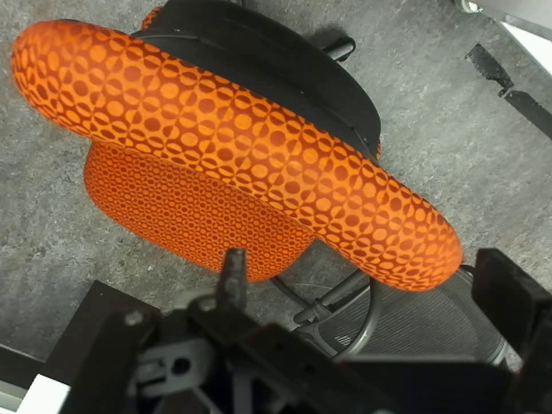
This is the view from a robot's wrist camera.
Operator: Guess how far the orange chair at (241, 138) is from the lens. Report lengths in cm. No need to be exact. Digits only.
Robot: 33
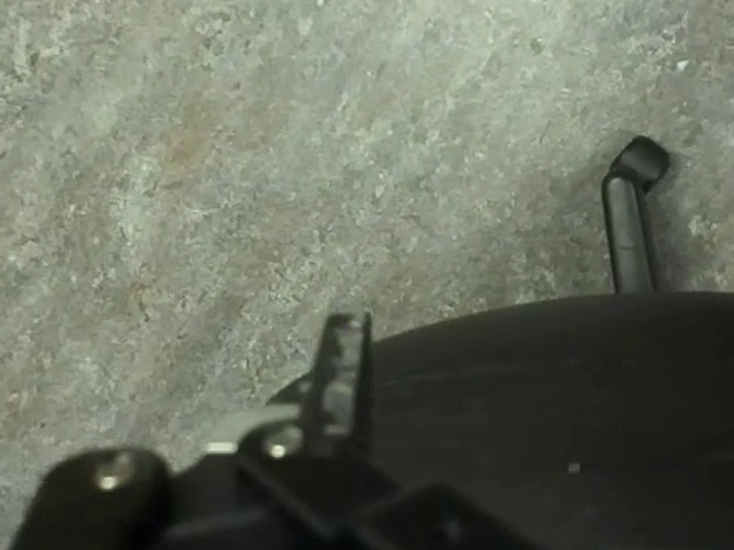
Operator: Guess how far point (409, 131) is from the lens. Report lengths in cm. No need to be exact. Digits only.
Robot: 106
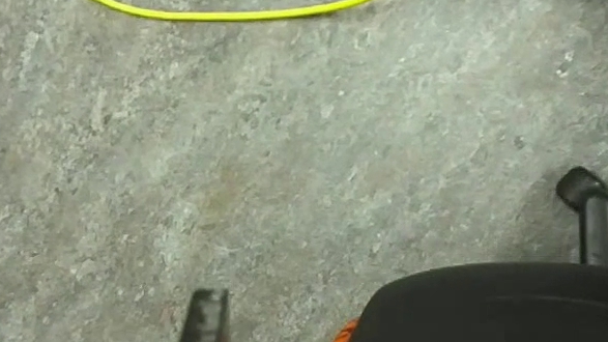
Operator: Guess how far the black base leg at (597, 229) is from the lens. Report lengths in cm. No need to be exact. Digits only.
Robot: 91
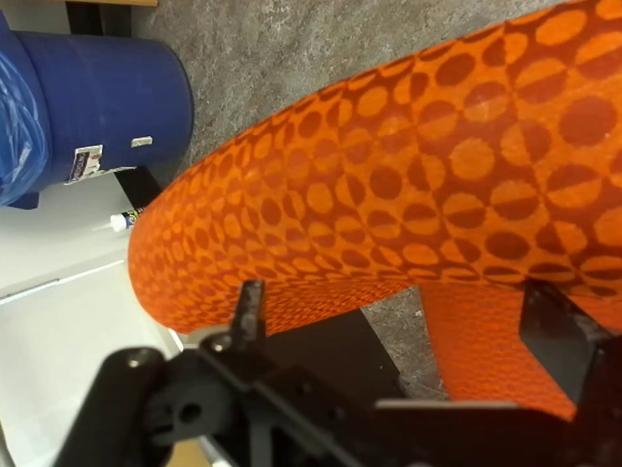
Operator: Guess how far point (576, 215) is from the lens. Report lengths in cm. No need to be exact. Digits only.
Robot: 14
